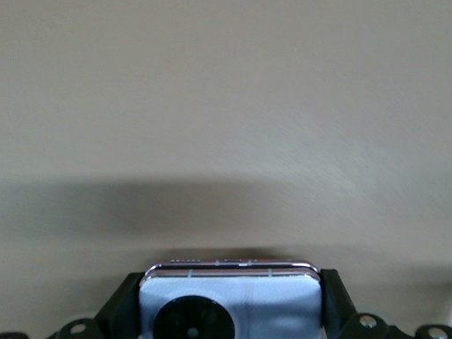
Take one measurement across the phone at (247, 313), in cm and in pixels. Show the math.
Physical size ≈ 7.4 cm
Endpoints: (140, 313), (321, 313)
Size in the image = 321 - 140 = 181 px
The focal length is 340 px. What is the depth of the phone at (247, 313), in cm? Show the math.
Depth = focal length × physical size / size in the image = 340 × 7.4 / 181 = 13.9 cm
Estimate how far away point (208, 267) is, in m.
0.15
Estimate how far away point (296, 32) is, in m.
0.20
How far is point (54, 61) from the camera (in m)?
0.19
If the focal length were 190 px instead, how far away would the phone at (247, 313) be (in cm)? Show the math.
Depth = focal length × physical size / size in the image = 190 × 7.4 / 181 = 7.8 cm
